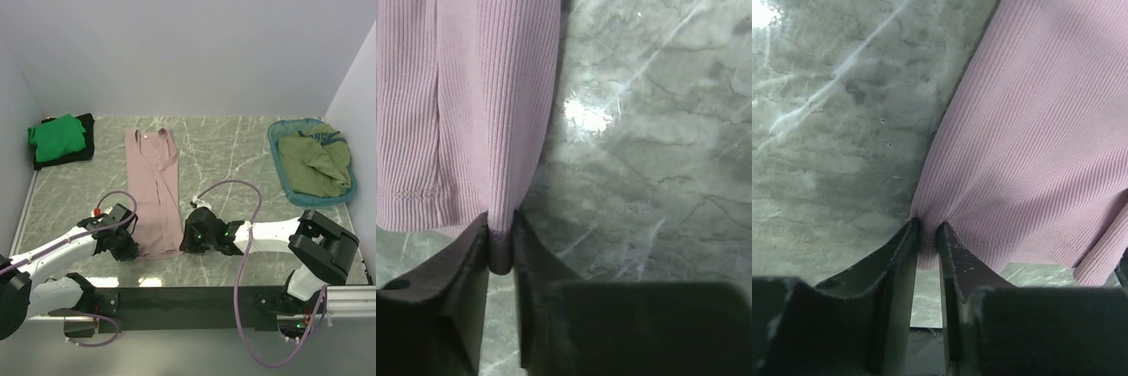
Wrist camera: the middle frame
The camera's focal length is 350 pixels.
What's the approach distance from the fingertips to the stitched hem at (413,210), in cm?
0.6 cm
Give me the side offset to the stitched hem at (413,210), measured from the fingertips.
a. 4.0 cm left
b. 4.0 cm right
a. 4.0 cm left
